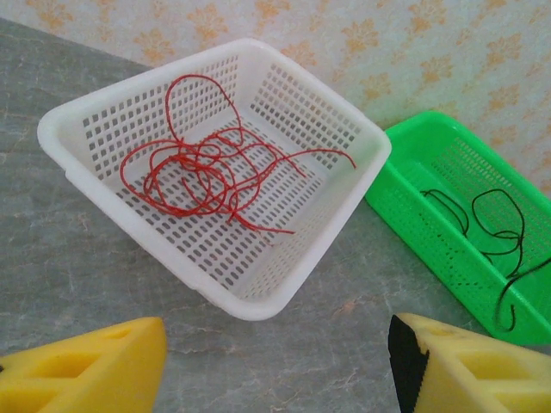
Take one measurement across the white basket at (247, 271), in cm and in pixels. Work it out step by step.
True size ≈ 26.7 cm
Opposite edges: (120, 81), (331, 242)
Apparent size = √((331 − 120)² + (242 − 81)²) = 265 px
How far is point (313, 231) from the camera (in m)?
0.360
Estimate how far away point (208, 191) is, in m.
0.412
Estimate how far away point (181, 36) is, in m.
0.503
